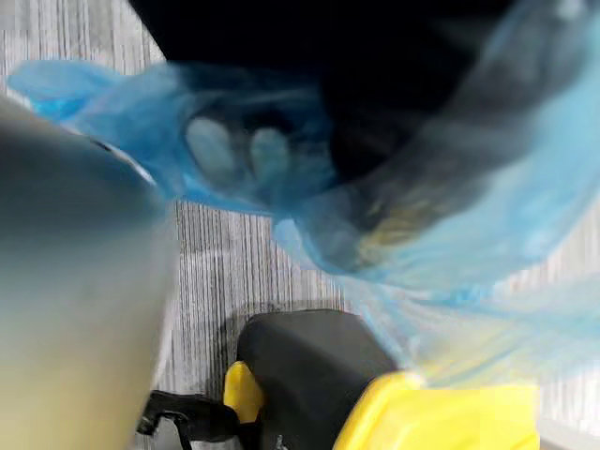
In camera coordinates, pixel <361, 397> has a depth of 0.260 m.
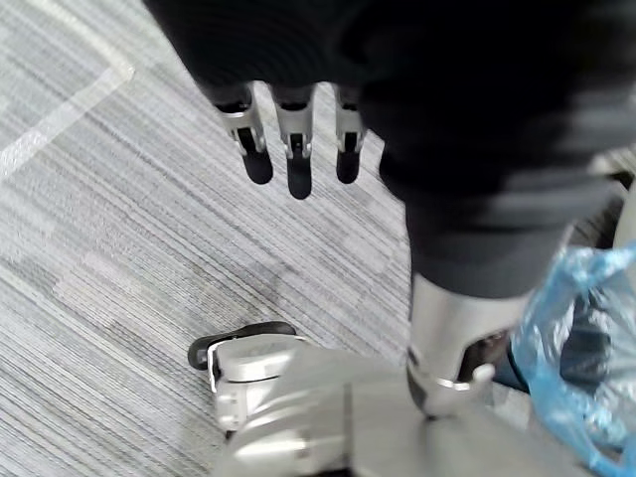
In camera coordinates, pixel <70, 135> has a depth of 0.536 m.
